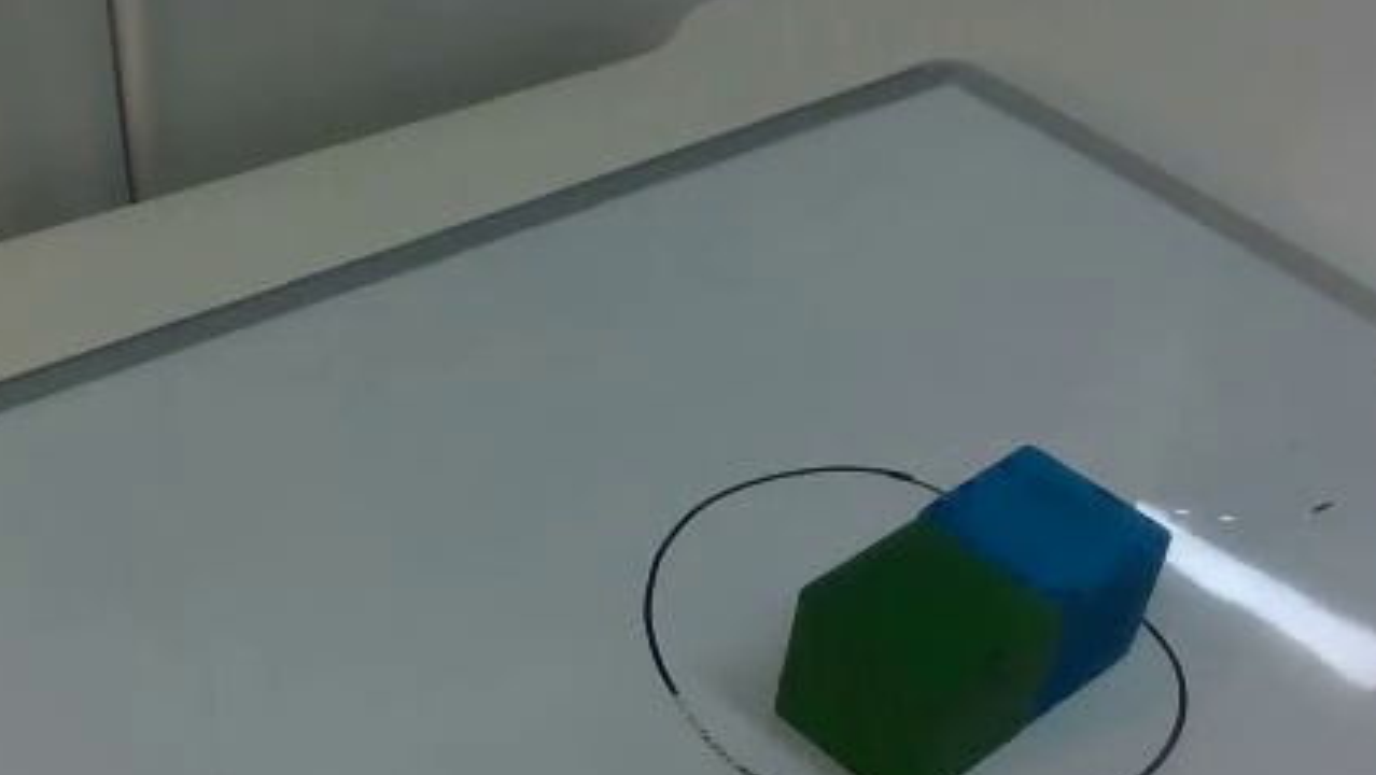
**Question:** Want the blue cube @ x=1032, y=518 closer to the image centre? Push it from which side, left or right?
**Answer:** right

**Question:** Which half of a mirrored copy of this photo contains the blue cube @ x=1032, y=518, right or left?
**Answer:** left

